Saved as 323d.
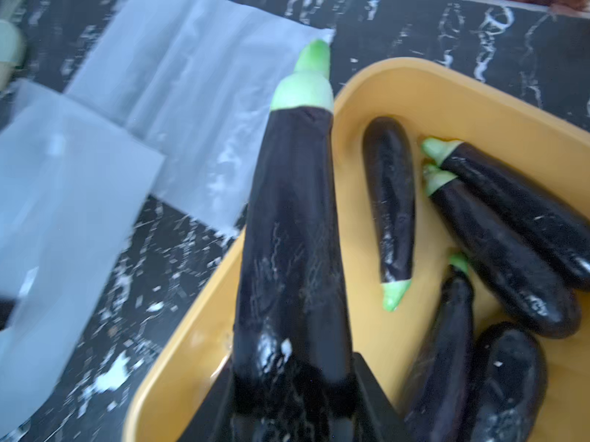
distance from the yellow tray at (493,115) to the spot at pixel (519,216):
0.073 m
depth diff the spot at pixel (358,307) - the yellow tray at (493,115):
0.049 m
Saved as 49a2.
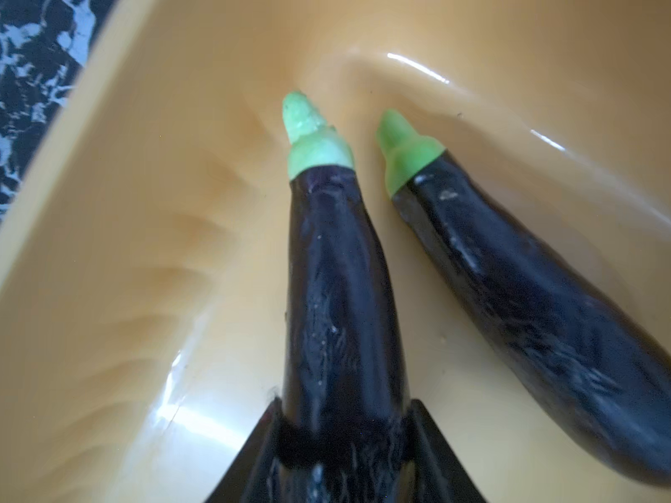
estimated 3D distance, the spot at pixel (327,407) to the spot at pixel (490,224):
0.077 m
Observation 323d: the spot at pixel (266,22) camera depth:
0.311 m
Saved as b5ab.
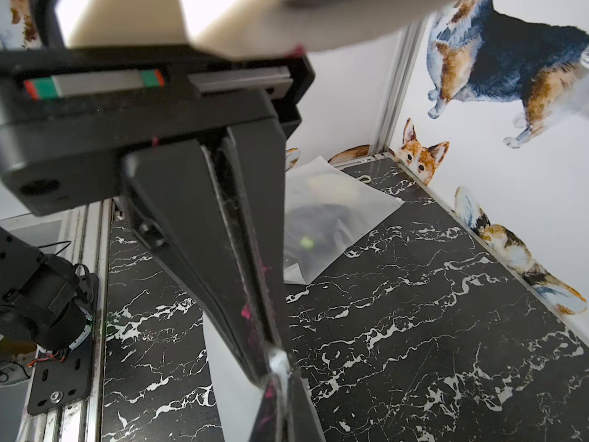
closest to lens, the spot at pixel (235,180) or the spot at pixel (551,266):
the spot at pixel (235,180)
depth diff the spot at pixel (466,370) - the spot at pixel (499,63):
-0.104 m
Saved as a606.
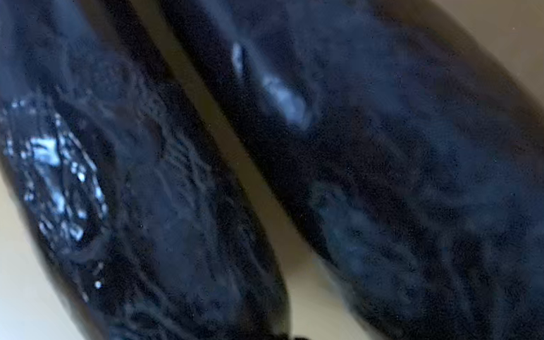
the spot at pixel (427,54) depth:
0.082 m
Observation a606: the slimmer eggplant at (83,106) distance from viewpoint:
0.073 m
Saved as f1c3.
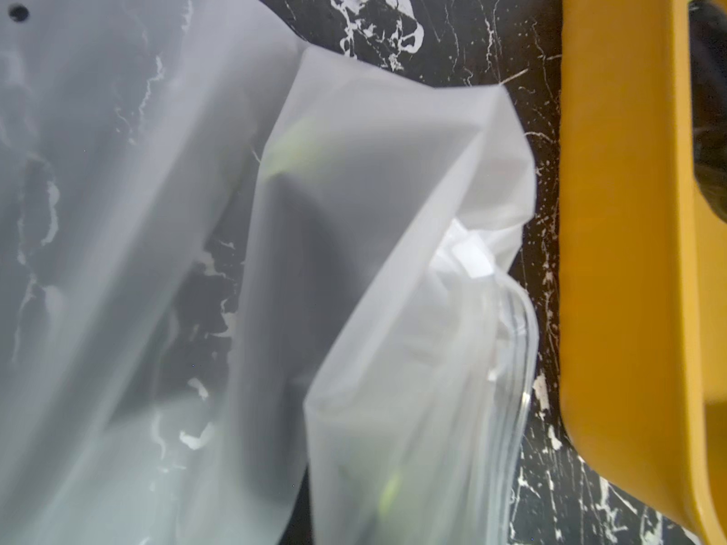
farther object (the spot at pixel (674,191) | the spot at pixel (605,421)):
the spot at pixel (605,421)
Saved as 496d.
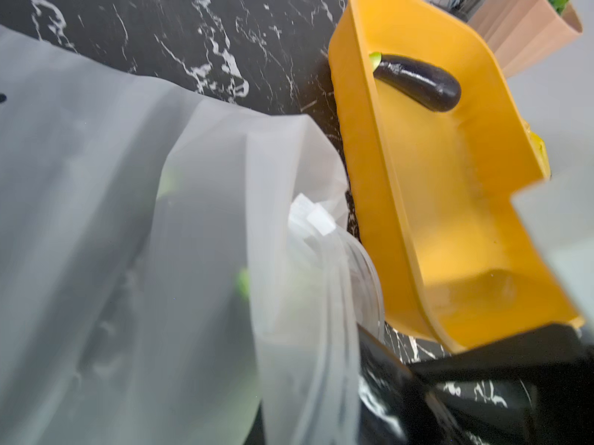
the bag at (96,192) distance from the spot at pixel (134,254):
0.047 m
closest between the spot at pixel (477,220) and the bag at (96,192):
the bag at (96,192)
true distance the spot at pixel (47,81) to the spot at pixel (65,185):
0.076 m
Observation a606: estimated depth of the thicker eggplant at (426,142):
0.080 m
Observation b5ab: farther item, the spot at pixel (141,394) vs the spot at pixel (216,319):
the spot at pixel (141,394)
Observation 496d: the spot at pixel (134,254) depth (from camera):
0.165 m
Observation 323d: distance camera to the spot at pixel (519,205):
0.183 m
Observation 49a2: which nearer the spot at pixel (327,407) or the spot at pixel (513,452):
the spot at pixel (327,407)
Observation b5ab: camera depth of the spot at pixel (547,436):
0.364 m
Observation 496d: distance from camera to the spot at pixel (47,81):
0.169 m
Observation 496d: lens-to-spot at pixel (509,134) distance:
0.311 m
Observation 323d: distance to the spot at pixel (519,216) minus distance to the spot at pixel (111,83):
-0.146 m
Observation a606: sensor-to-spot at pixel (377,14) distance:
0.081 m
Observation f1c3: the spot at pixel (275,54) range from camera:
0.153 m
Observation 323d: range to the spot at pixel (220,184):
0.277 m
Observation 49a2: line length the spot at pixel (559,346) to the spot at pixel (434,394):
0.055 m
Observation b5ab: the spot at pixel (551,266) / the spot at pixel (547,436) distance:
0.264 m
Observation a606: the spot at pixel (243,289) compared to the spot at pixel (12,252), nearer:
the spot at pixel (243,289)
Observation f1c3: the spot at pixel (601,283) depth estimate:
0.167 m
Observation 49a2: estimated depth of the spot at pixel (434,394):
0.122 m
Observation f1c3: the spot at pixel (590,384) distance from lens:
0.168 m
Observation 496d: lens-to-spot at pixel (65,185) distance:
0.158 m
